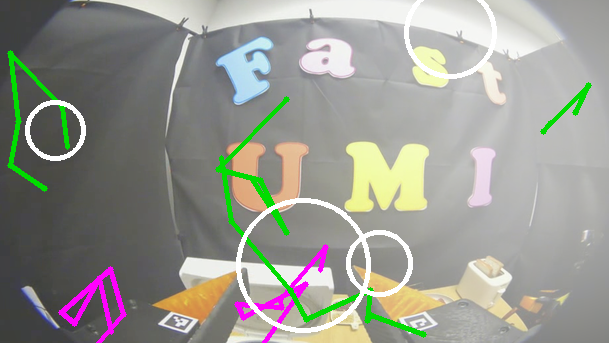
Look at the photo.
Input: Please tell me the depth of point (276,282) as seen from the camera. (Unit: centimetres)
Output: 24
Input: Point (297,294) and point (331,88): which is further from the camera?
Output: point (331,88)
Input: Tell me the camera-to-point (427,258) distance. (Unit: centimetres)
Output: 71
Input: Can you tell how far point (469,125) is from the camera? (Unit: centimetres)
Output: 70
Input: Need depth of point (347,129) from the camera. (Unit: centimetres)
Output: 79
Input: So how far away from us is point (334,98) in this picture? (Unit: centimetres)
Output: 80
